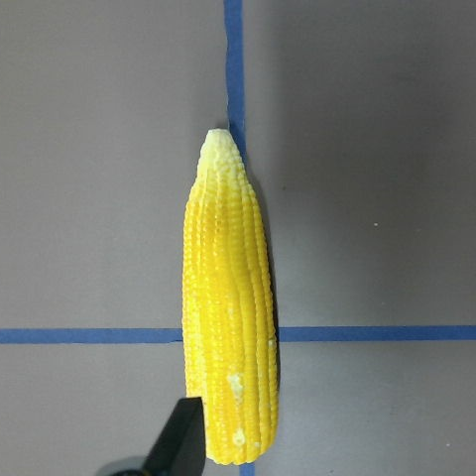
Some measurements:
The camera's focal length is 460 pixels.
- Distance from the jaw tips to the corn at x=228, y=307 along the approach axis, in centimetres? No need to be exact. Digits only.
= 8
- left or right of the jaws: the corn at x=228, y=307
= left
